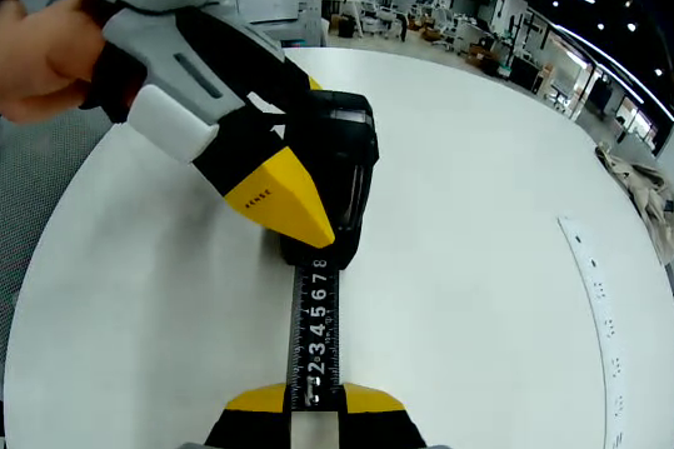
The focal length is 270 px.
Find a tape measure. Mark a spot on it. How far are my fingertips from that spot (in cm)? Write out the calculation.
Where the fingertips would meet: pixel (325, 381), depth ≈ 12.5 cm
Tape measure: pixel (314, 363), depth ≈ 11.7 cm
Forward = object depth - fingertip depth = 11.7 - 12.5 = -0.8 cm
Right of the fingertips ≈ -0.5 cm
Down from the fingertips ≈ -1.4 cm
Total distance = sqrt(forward^2 + right^2 + down^2) = sqrt((-0.8)^2 + (-0.5)^2 + (-1.4)^2) = 1.7 cm
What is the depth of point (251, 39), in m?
0.107
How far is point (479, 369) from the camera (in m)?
0.129
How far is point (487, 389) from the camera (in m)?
0.122
